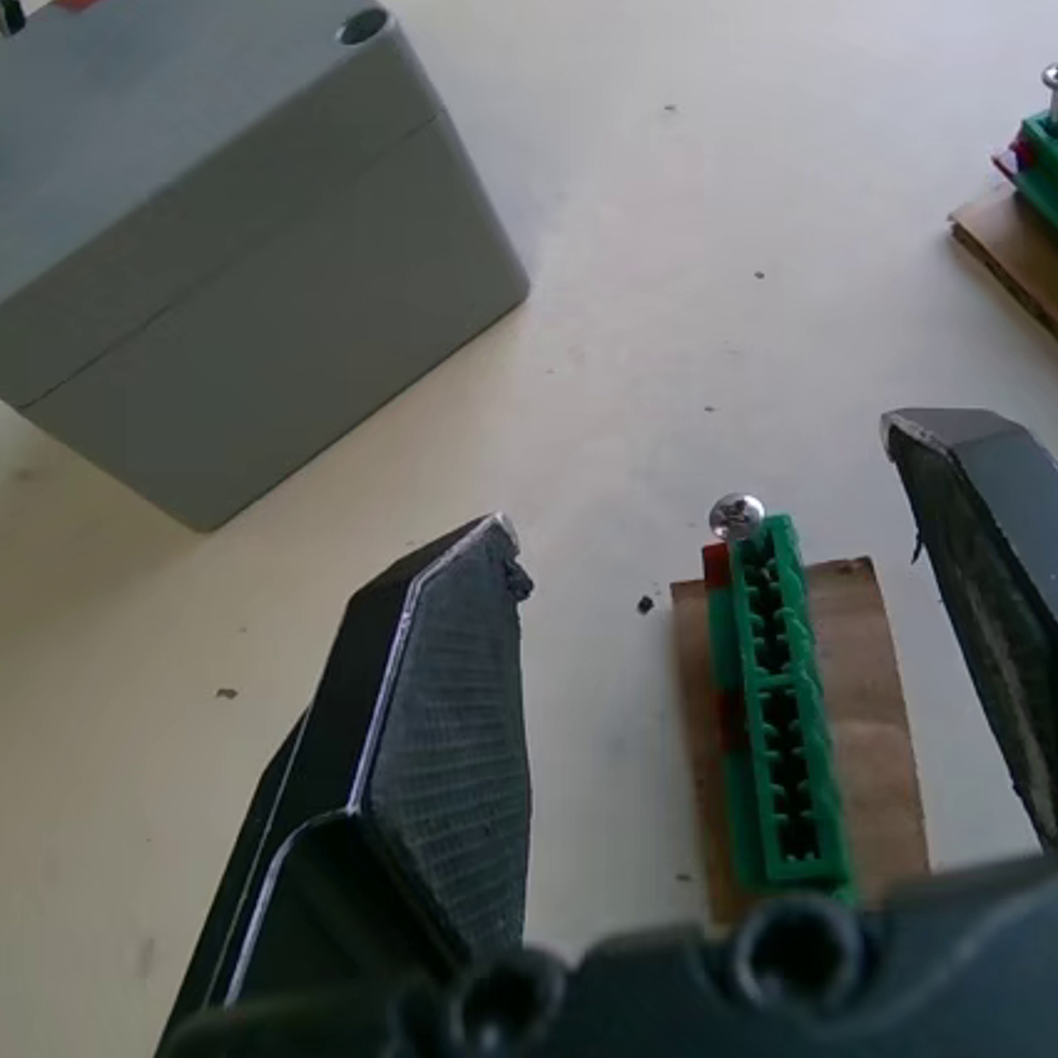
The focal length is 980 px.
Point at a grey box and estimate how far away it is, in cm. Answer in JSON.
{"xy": [175, 200], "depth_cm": 13.5}
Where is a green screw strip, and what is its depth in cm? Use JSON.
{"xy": [780, 710], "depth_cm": 11.6}
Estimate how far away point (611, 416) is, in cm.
16.4
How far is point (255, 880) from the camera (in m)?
0.06
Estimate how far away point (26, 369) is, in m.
0.14
